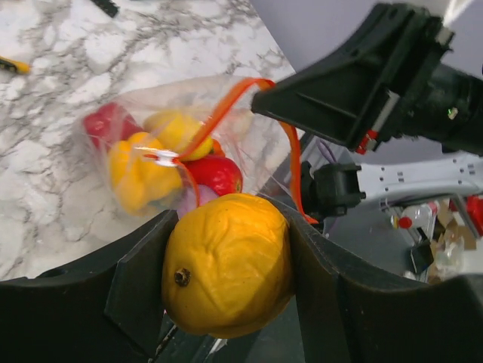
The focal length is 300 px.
Q: How wide is the yellow fruit at 229,276, for grasping purposes?
A: About 5.0 centimeters.
Q: What's the depth to the yellow fruit at 229,276?
A: About 10.4 centimeters.
